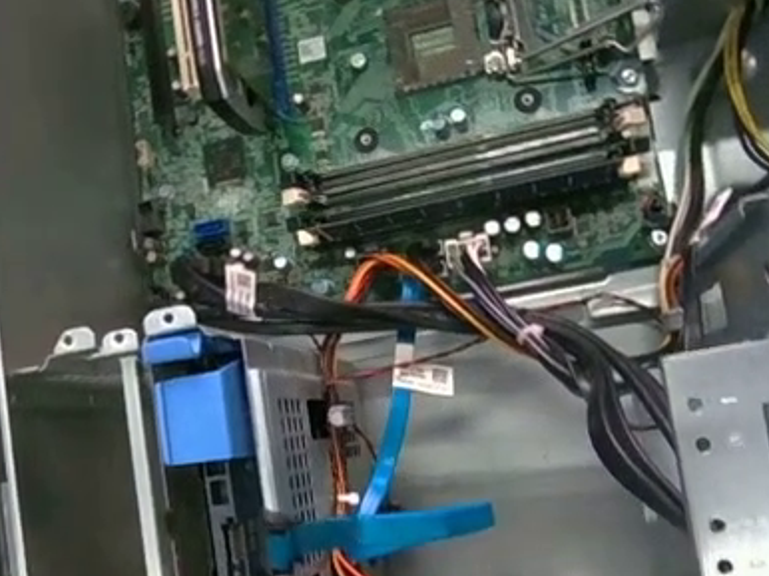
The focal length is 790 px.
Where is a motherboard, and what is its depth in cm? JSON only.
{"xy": [375, 68], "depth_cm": 37.4}
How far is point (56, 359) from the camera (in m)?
0.259
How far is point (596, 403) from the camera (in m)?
0.256
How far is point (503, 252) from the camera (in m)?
0.351
